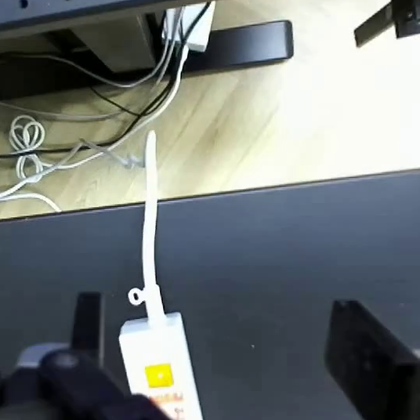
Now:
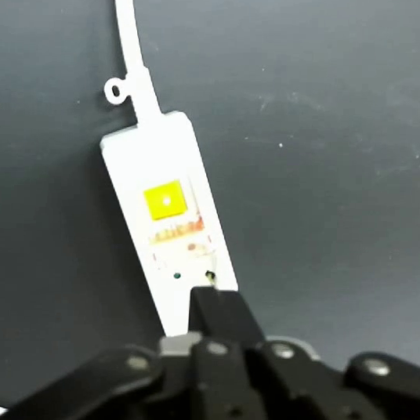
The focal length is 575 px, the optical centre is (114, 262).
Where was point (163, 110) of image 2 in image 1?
[166, 311]
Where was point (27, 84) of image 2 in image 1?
[80, 279]
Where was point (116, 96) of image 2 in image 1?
[135, 300]
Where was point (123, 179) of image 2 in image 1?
[131, 356]
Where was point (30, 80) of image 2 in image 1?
[83, 277]
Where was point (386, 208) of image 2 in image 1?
[332, 404]
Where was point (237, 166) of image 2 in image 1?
[220, 355]
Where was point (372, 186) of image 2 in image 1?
[321, 386]
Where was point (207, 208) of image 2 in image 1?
[187, 386]
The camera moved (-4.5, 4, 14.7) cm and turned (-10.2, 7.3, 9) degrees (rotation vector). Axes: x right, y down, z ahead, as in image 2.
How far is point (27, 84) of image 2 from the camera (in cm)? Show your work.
In image 1: (80, 279)
Lens distortion: small
Corrected for the turn = (80, 279) rotated by (10.2, -7.3, -9) degrees = (0, 187)
Parallax in y = 187 - 84 = 103 px
Pixels from centre = 187 - 262 = -75 px
Depth = (focal length × move down - pixels from centre × move ahead) / parallax = (575 × 4 - (-75) × 14.7) / 103 = (2300 - (-1102.5)) / 103 = 3402.5 / 103 = 33.0 cm
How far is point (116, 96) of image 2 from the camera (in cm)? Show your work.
In image 1: (135, 300)
Lens distortion: small
Corrected for the turn = (135, 300) rotated by (10.2, -7.3, -9) degrees = (59, 200)
Parallax in y = 200 - 96 = 104 px
Pixels from centre = 200 - 262 = -62 px
Depth = (focal length × move down - pixels from centre × move ahead) / parallax = (575 × 4 - (-62) × 14.7) / 104 = (2300 - (-911.4)) / 104 = 3211.4 / 104 = 30.9 cm
